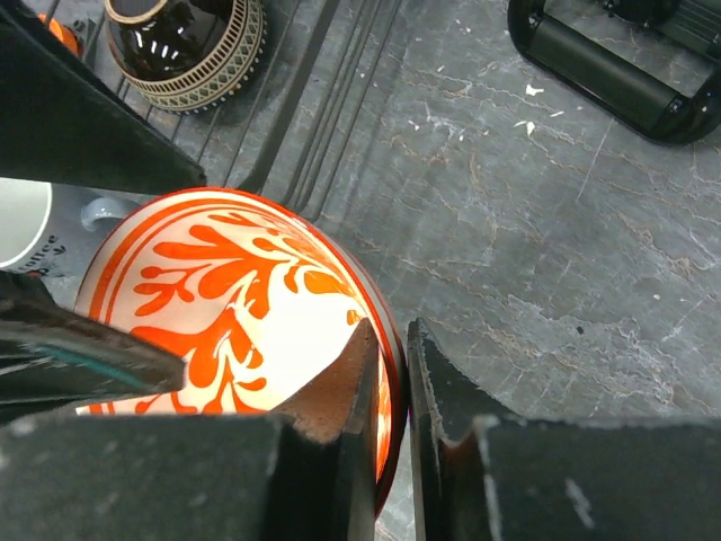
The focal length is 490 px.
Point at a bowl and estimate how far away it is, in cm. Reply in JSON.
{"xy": [185, 42], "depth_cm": 30.8}
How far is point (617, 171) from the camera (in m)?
0.275
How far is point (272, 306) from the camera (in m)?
0.178
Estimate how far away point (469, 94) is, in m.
0.312
